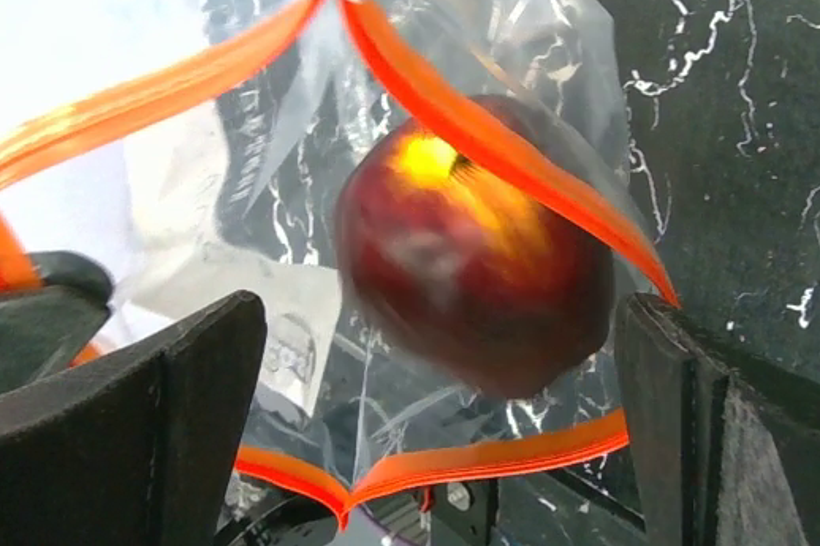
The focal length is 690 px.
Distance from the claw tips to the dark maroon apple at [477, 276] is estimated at 1 centimeter.
